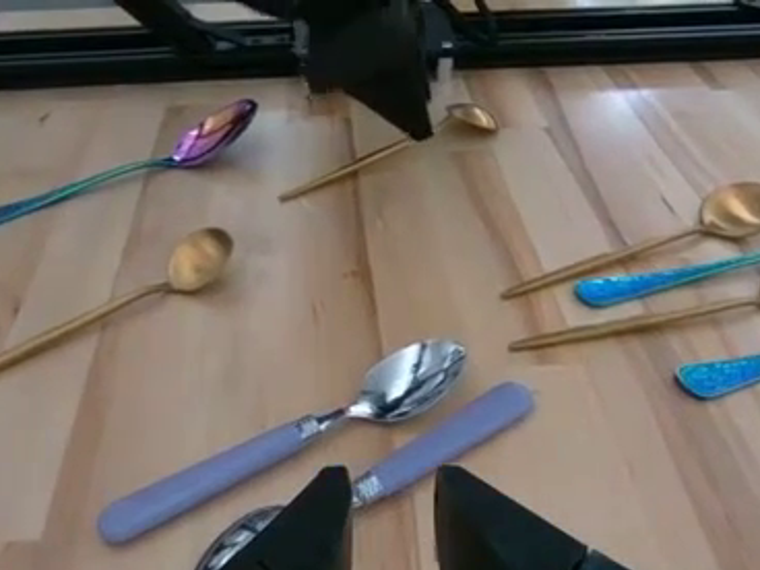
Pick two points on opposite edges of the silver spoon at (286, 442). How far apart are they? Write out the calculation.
Actual span ≈ 16.4 cm
Edge pixels: (101, 535), (463, 354)
Span in the image = √((463 - 101)² + (535 - 354)²) = 405 px
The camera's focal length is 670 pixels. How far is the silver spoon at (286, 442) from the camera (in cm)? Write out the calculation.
Distance from the camera = focal length · actual span / span in the image = 670 · 16.4 / 405 = 27.1 cm
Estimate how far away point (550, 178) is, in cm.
42.8
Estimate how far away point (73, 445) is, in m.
0.29
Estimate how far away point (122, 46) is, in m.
0.55
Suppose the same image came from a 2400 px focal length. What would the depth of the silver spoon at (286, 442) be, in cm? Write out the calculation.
Distance from the camera = focal length · actual span / span in the image = 2400 · 16.4 / 405 = 97.2 cm
